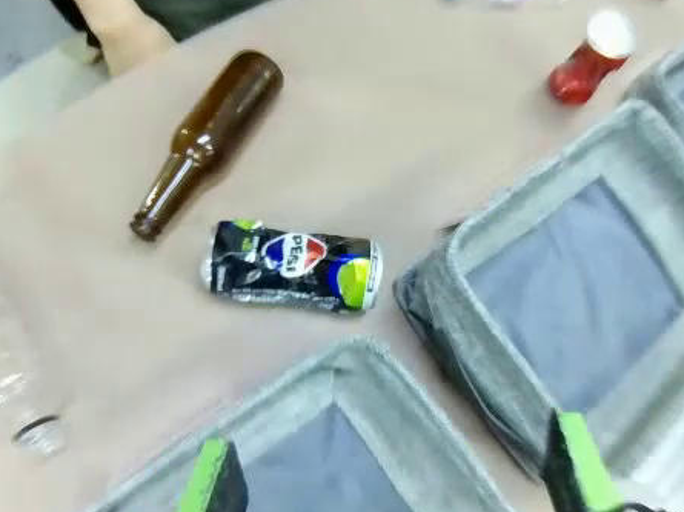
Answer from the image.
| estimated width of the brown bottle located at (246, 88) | 0.05 metres. |
